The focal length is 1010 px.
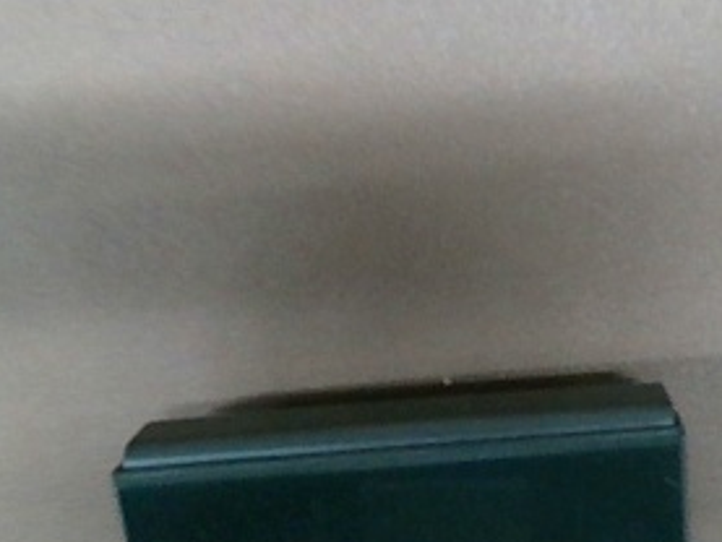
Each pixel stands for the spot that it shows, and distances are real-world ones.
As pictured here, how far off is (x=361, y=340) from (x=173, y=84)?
0.139 ft

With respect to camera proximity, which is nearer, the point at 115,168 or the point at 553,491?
the point at 553,491

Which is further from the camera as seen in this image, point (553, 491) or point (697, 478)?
point (697, 478)

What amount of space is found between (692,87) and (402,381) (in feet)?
0.187

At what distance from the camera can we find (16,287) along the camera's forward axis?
0.484ft

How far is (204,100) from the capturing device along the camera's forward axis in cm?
13.8

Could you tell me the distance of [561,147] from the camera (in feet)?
0.437

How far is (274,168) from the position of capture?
0.139 meters

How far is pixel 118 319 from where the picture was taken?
0.482 feet

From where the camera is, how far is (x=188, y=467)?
4.93 inches

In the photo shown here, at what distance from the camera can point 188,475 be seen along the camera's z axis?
4.93 inches

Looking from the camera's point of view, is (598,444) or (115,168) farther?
(115,168)

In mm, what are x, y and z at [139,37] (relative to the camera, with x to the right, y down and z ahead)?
(-28, -30, 137)

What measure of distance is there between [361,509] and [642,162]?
58 mm

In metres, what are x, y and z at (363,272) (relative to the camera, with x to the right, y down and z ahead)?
(0.001, 0.000, 0.141)

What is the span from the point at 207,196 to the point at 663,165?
0.062 metres

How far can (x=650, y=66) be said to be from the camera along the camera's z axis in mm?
129

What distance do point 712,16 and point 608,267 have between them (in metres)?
0.036

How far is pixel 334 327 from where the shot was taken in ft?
0.471

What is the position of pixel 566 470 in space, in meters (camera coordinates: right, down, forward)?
(0.024, 0.024, 0.117)

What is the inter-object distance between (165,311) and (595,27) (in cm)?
7.0
